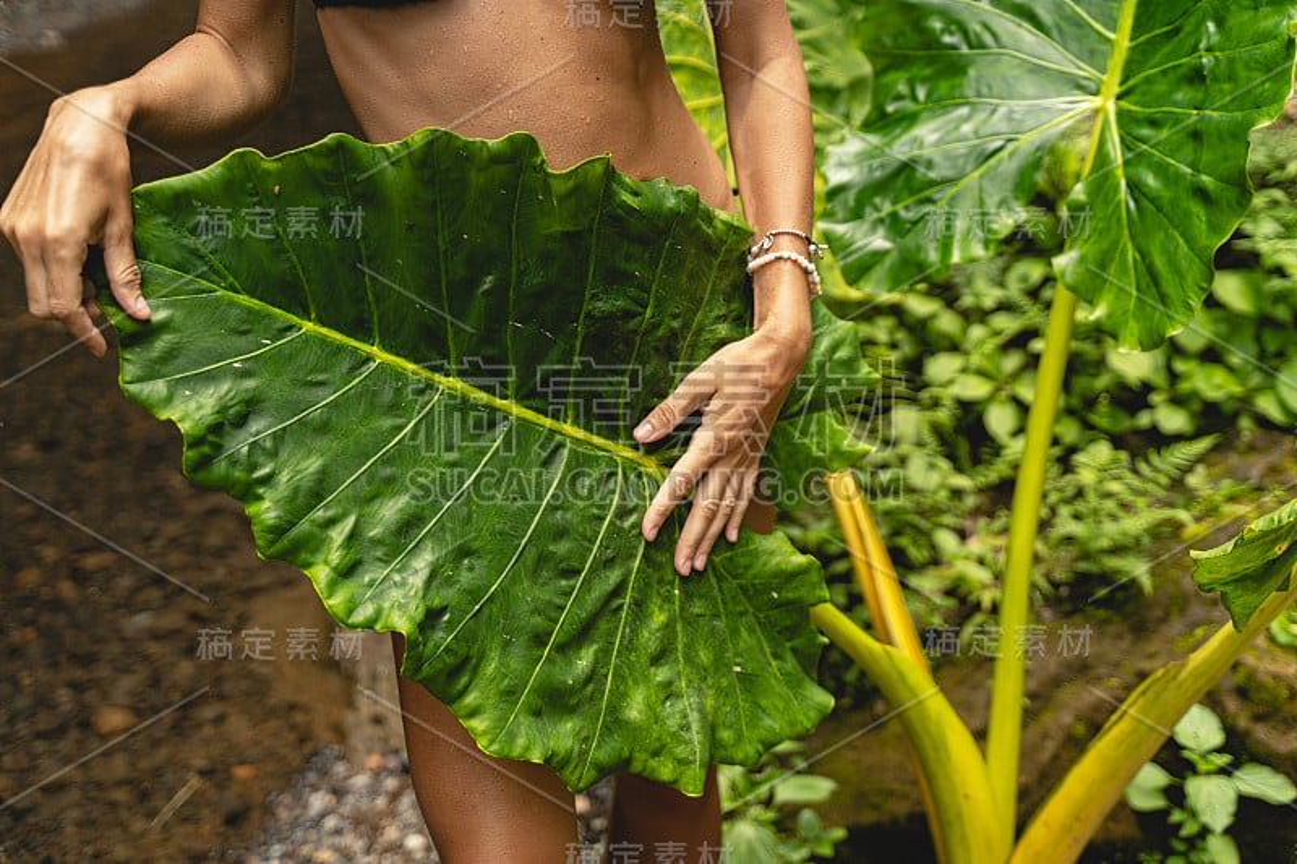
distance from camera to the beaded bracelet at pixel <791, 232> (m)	1.31
